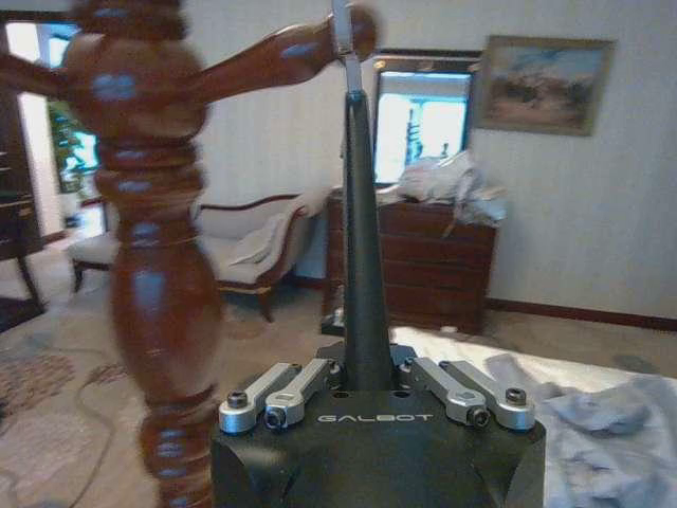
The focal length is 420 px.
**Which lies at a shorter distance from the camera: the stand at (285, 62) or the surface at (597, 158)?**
the stand at (285, 62)

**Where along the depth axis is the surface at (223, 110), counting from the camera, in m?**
3.33 meters

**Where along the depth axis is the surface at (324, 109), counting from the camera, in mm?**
3199 millimeters

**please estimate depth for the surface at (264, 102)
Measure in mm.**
3260 millimeters

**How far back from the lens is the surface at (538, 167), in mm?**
3061 millimeters

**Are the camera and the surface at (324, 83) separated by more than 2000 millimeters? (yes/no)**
yes

